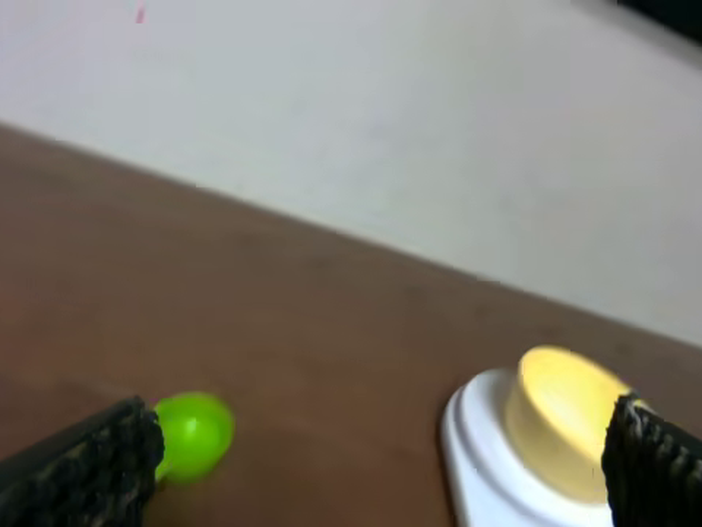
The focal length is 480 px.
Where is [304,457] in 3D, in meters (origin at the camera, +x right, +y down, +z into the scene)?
(-0.030, 0.128, 0.315)

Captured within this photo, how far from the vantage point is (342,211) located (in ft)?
2.063

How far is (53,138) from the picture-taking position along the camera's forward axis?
57.8 centimetres

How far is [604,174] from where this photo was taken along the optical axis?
61.9 centimetres

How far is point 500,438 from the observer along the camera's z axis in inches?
13.29

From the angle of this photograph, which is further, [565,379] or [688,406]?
[688,406]

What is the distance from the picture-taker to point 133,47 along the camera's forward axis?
21.06 inches

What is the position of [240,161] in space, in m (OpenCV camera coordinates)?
(-0.134, -0.125, 0.594)

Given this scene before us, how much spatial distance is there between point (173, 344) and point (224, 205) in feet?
0.852

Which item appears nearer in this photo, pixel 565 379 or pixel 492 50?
pixel 565 379

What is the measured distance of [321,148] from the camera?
589 mm

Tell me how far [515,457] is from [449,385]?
0.115 meters

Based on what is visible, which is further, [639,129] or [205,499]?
[639,129]

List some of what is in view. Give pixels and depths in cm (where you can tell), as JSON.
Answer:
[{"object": "pale yellow bowl", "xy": [569, 415]}, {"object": "green scoop", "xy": [193, 434], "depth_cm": 29.1}, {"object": "white scale", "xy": [477, 454], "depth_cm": 32.6}]

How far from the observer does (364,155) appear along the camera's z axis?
1.954 ft

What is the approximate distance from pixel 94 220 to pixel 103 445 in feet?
1.444

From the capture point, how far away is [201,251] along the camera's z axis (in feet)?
1.589

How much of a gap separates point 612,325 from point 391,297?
0.394 meters
